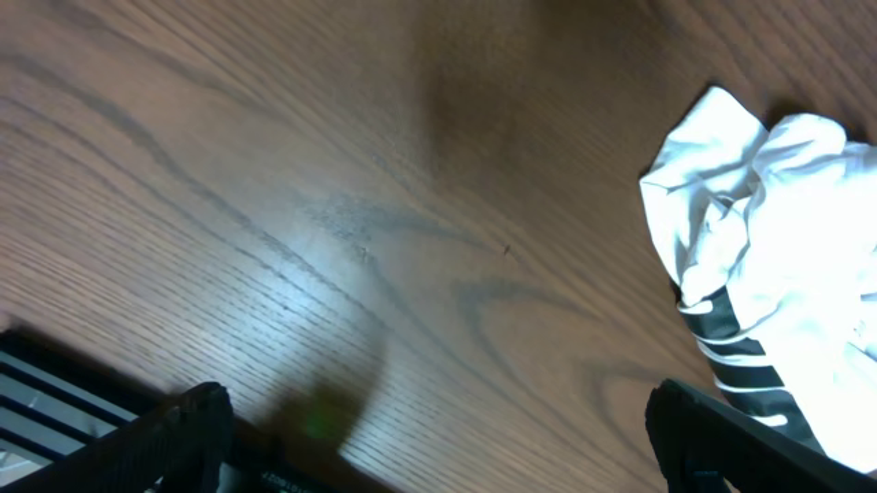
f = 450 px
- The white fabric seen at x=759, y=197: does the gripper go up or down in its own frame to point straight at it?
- Down.
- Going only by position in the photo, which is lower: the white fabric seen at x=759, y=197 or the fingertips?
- The fingertips.
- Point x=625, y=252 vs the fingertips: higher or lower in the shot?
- Higher.
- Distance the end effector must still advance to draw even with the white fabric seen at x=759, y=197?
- 20.8 cm.
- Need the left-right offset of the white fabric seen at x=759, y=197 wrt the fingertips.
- 21.2 cm right.
